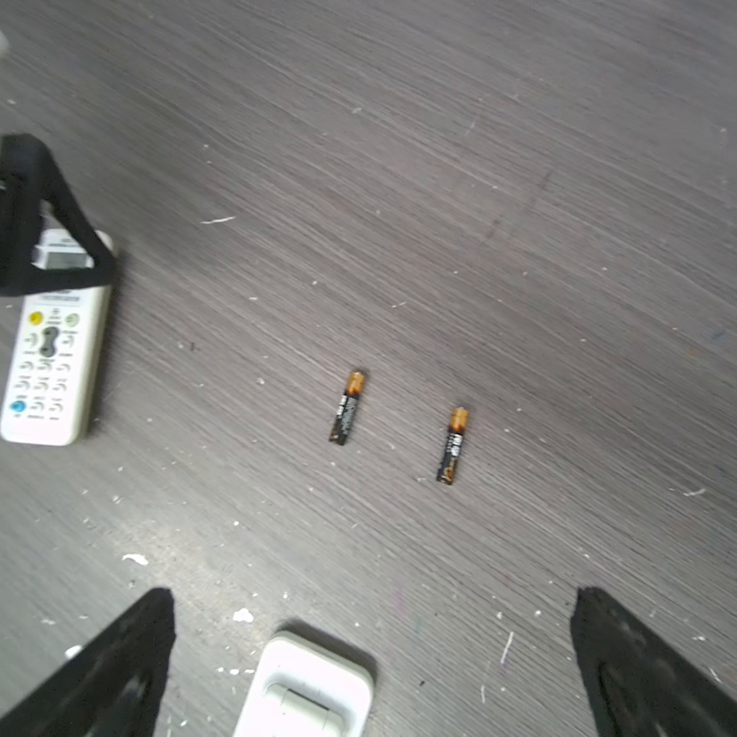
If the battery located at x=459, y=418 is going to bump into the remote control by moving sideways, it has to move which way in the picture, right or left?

left

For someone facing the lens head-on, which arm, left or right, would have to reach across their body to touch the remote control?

left

